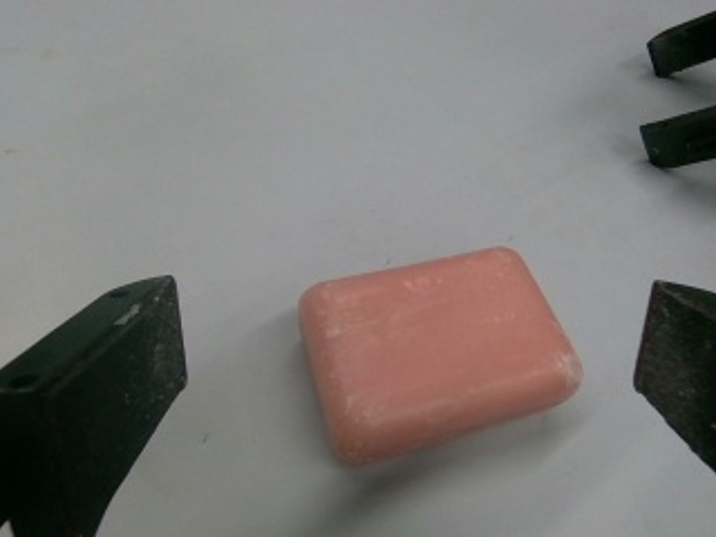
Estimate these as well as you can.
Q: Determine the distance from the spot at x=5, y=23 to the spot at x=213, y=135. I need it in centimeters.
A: Around 14.1 centimeters
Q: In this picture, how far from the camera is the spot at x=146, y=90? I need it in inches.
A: Around 9.2 inches
